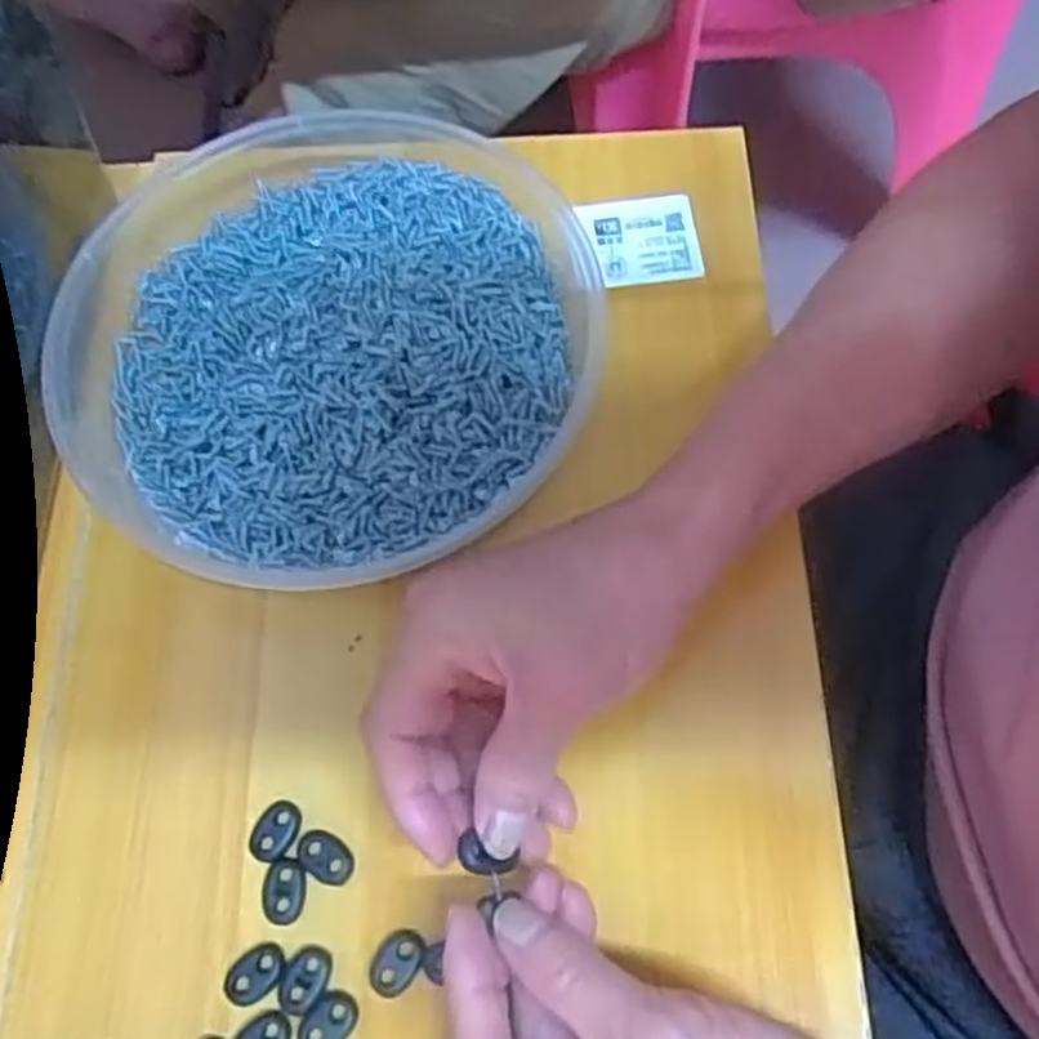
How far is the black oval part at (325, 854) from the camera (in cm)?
34.7
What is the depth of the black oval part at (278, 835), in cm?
35.2
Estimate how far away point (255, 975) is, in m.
0.331
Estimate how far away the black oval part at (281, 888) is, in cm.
34.2
